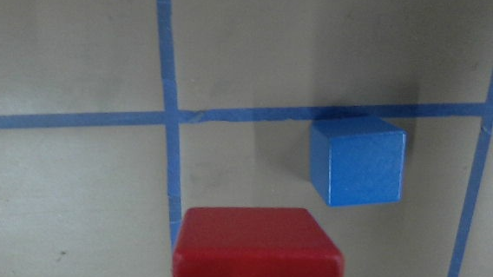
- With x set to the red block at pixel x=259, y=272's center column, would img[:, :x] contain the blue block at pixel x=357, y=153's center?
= no
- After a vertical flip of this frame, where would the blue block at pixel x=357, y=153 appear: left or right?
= right
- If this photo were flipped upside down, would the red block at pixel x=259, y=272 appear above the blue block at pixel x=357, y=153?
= yes
